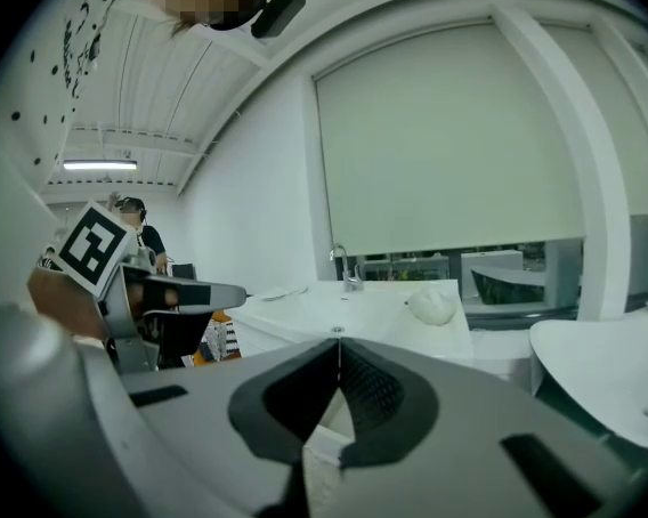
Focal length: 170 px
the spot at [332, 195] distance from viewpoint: 115.6 cm
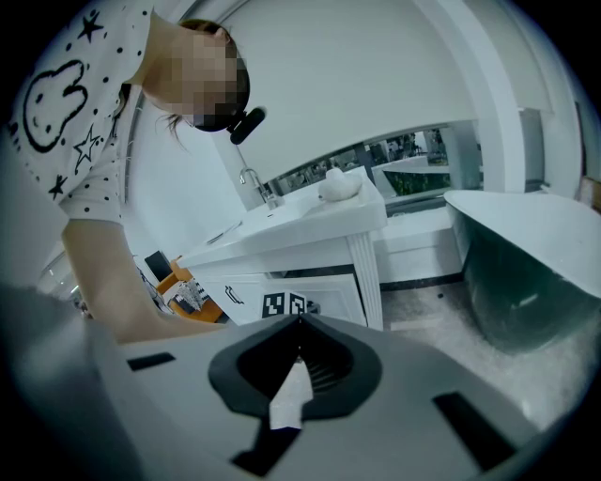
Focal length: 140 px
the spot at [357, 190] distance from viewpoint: 37.8 cm
